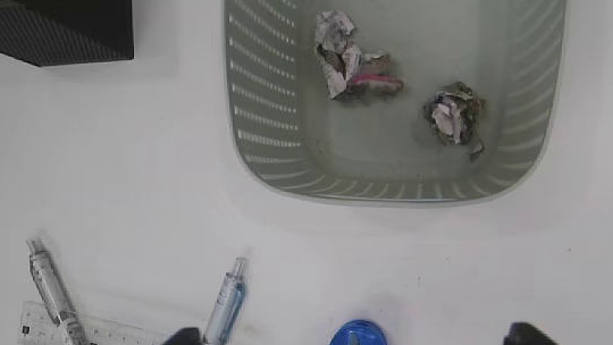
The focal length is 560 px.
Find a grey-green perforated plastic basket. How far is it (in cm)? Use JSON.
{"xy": [487, 31], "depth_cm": 33.3}
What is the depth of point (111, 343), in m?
0.373
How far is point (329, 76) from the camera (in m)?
0.321
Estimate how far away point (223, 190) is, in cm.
36.4
